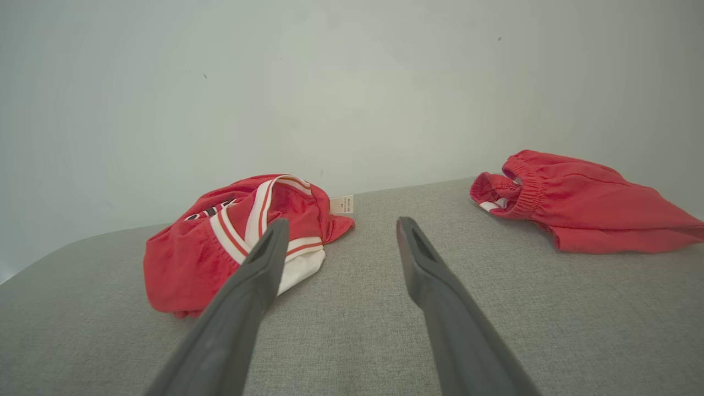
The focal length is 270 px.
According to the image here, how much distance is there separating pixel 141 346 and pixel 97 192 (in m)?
0.680

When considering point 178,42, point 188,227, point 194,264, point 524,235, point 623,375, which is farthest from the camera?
point 178,42

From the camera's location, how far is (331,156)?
612 millimetres

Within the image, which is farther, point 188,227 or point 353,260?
point 353,260

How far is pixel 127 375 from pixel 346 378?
0.645 ft

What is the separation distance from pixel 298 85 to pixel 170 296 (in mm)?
476

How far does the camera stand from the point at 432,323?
0.079 m

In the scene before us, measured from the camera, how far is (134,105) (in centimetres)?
58.4

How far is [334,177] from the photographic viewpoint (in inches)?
24.96

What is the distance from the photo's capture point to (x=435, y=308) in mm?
78

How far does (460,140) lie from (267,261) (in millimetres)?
586

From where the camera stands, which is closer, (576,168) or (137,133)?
(576,168)

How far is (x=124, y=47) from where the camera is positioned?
1.746 ft

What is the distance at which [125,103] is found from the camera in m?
0.582

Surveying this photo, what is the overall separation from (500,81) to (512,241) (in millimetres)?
407

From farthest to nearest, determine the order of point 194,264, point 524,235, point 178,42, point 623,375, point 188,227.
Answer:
point 178,42, point 524,235, point 188,227, point 194,264, point 623,375

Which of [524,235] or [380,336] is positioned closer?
[380,336]

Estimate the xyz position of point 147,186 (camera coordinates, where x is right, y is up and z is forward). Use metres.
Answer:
(-0.528, 0.083, 0.670)

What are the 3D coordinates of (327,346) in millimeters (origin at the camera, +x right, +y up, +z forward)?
(-21, -103, 215)

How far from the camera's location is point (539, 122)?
0.555 metres

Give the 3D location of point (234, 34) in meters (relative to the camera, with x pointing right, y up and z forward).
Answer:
(-0.235, 0.364, 0.515)

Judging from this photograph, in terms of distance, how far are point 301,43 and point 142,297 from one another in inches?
19.91

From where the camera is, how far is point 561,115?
1.790 ft
